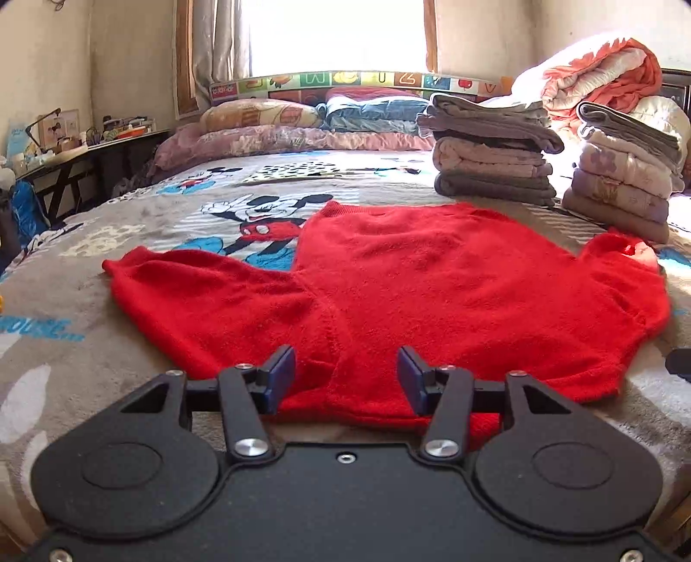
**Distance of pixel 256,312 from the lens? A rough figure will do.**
23 cm

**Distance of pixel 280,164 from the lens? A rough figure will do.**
98 cm

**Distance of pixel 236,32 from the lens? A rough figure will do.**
130 cm

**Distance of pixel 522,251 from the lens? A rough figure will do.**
32 cm

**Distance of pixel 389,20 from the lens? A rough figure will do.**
139 cm

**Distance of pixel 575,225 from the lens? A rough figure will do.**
43 cm

